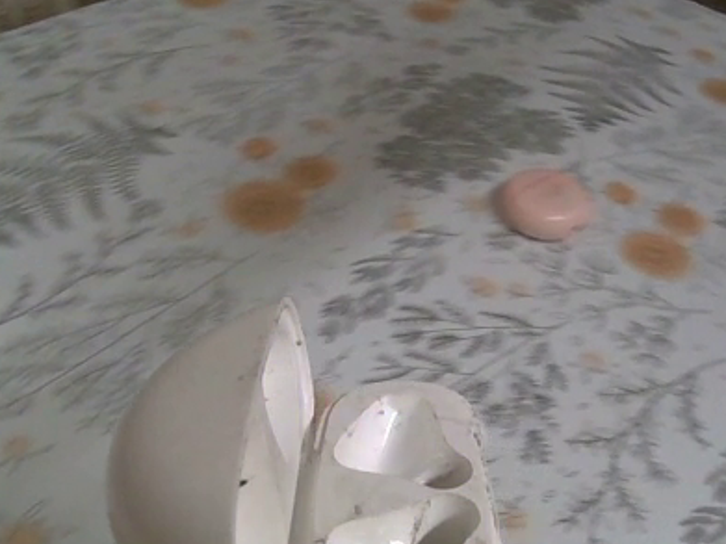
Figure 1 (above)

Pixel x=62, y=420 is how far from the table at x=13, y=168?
186 millimetres
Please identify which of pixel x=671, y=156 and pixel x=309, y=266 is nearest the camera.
pixel x=309, y=266
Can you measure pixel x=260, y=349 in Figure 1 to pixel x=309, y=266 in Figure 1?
300 millimetres
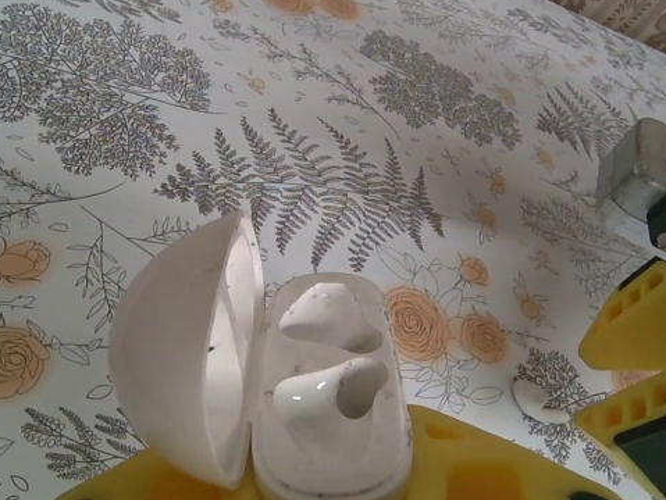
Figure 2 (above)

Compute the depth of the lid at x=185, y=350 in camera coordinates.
60 millimetres
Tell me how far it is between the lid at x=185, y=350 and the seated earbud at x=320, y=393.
20 millimetres
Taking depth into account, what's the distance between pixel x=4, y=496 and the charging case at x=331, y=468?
159 millimetres
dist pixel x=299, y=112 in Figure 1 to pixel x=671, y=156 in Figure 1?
244 millimetres
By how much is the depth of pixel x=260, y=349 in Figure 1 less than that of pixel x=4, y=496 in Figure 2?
94 millimetres
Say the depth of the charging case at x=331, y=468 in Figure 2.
63 millimetres
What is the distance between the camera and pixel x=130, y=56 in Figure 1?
522 millimetres
